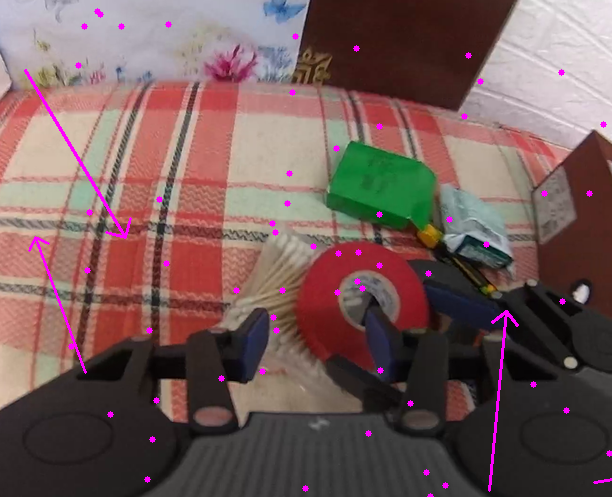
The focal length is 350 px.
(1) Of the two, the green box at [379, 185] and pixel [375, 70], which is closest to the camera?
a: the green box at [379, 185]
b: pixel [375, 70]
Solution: a: the green box at [379, 185]
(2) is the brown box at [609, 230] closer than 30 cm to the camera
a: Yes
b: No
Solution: a: Yes
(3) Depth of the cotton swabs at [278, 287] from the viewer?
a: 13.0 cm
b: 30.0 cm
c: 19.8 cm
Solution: c: 19.8 cm
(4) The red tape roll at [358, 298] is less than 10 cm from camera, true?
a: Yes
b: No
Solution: b: No
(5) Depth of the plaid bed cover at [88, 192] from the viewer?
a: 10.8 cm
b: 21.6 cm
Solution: b: 21.6 cm
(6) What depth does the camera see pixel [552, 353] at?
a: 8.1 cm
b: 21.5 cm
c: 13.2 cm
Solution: c: 13.2 cm
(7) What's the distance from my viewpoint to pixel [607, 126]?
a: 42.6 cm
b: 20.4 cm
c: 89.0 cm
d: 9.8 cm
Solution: a: 42.6 cm
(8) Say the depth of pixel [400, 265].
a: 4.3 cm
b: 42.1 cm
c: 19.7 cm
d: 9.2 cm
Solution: c: 19.7 cm
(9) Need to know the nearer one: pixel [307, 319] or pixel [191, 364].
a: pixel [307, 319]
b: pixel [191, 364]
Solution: b: pixel [191, 364]
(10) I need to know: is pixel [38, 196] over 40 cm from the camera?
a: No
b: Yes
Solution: a: No
